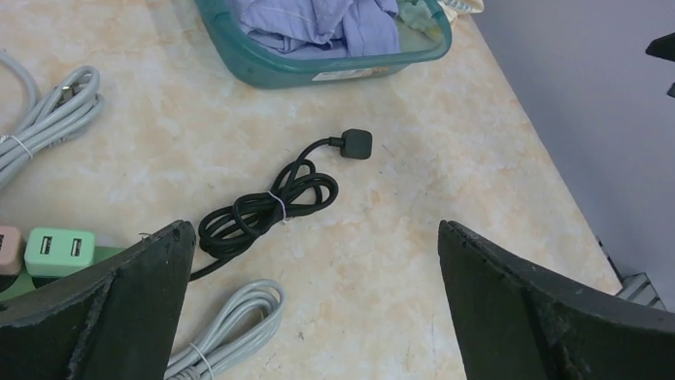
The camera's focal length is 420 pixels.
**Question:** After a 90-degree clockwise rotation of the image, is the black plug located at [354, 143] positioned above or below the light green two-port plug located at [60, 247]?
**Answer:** Below.

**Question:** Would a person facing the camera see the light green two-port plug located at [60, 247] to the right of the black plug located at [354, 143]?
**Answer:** Yes.

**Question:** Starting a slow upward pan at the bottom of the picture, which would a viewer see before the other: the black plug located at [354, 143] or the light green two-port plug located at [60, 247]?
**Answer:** The light green two-port plug.

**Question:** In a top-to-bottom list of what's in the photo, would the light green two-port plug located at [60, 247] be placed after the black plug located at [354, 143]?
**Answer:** Yes.

